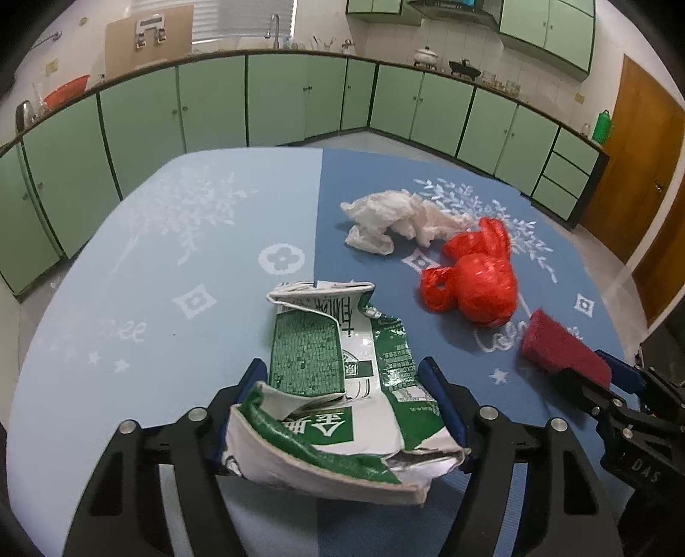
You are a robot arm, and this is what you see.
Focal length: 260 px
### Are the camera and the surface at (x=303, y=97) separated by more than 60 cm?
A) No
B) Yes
B) Yes

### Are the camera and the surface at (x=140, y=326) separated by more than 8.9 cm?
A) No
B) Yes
B) Yes

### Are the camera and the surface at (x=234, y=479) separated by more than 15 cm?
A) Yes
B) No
B) No

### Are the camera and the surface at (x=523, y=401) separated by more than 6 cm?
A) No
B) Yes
B) Yes

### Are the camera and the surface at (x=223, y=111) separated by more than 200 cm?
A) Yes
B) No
B) No

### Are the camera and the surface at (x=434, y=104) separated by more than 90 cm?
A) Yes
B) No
A) Yes

